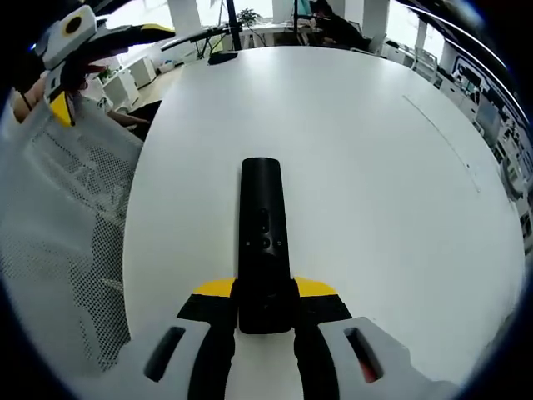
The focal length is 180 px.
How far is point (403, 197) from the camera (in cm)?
15.2
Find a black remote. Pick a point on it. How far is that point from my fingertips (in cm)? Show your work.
Where the fingertips would meet: at (279, 271), depth ≈ 12.8 cm
Black remote: at (265, 283), depth ≈ 10.9 cm
Ahead = object depth - fingertip depth = 10.9 - 12.8 = -1.9 cm
Right of the fingertips ≈ -1.1 cm
Down from the fingertips ≈ 0.2 cm
Total distance = sqrt(ahead^2 + right^2 + down^2) = sqrt((-1.9)^2 + (-1.1)^2 + 0.2^2) = 2.2 cm
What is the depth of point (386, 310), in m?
0.101
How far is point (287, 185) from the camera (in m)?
0.171
